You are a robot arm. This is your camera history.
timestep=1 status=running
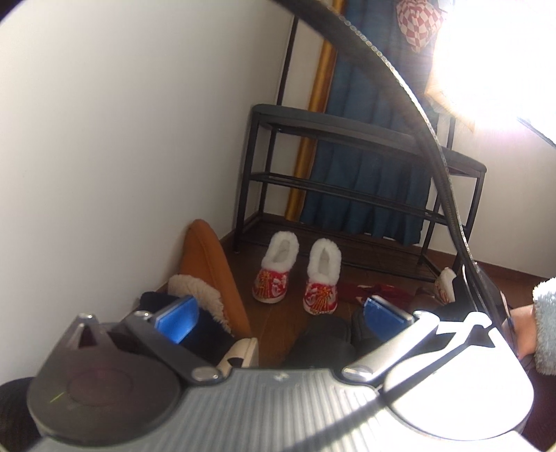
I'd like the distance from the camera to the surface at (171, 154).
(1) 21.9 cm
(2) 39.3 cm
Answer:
(2) 39.3 cm
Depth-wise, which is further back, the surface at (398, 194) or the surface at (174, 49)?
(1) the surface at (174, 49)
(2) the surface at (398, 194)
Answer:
(2) the surface at (398, 194)
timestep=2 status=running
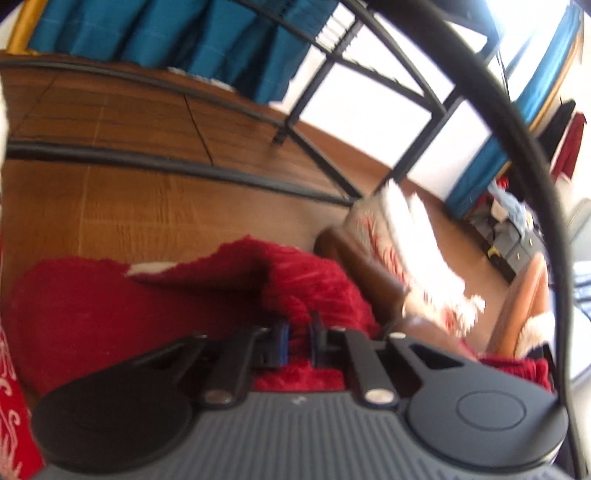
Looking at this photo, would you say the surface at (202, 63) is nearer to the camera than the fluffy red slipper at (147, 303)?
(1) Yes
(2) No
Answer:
(2) No
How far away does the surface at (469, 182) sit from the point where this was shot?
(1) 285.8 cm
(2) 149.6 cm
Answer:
(2) 149.6 cm
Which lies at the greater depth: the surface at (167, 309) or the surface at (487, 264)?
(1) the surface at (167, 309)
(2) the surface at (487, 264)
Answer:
(2) the surface at (487, 264)
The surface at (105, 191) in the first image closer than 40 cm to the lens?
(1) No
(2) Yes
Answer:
(2) Yes
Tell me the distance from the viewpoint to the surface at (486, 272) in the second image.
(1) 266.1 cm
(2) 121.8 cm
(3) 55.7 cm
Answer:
(2) 121.8 cm
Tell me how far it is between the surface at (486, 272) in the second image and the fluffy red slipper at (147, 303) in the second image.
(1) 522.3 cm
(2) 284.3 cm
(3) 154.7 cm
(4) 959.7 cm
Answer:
(3) 154.7 cm
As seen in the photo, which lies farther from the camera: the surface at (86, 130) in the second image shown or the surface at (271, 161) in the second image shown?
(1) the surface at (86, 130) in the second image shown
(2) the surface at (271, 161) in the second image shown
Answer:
(2) the surface at (271, 161) in the second image shown
